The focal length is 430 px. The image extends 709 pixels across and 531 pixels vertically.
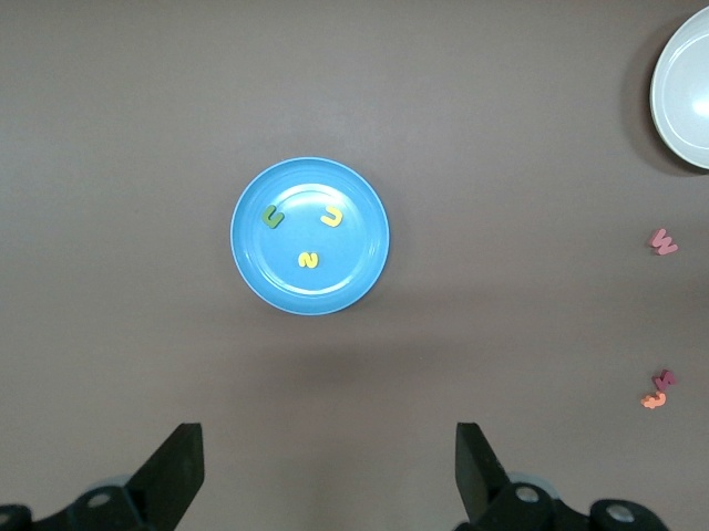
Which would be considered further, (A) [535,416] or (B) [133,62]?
(A) [535,416]

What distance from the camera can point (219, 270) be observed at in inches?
22.16

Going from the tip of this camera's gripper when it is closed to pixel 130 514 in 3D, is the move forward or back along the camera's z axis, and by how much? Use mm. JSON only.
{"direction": "back", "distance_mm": 67}

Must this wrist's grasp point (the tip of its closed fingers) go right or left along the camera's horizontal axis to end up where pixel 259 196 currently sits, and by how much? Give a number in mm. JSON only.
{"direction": "left", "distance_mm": 113}

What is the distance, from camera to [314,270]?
21.88 inches

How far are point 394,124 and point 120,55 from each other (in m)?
0.348

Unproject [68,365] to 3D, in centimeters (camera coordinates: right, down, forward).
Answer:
(-39.4, 13.0, 57.9)

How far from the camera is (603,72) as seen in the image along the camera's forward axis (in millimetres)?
532

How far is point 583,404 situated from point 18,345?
0.779 metres

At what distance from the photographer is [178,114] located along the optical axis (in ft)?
1.749

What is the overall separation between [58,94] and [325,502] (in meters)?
0.647

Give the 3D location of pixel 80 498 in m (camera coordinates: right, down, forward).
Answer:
(-0.068, 0.056, 0.104)

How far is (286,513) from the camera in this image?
0.616 metres

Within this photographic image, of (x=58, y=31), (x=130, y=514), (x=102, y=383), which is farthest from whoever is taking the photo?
(x=102, y=383)

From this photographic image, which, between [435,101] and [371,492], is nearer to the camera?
[435,101]

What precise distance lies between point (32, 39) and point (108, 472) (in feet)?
1.891

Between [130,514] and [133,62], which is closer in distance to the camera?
[130,514]

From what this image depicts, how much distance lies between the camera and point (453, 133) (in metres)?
0.541

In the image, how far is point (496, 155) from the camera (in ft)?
1.791

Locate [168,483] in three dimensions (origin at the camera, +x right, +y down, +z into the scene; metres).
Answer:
(-0.054, 0.062, 0.123)

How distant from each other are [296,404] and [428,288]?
0.241 metres

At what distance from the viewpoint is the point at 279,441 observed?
59.9 cm

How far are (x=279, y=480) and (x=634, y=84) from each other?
708 mm

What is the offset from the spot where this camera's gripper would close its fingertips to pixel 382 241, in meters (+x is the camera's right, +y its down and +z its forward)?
(0.041, -0.098, 0.374)

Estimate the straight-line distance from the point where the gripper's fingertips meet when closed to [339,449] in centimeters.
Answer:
47.8

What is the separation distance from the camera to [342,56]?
0.525m

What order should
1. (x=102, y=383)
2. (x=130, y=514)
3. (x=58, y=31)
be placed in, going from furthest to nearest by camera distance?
1. (x=102, y=383)
2. (x=58, y=31)
3. (x=130, y=514)
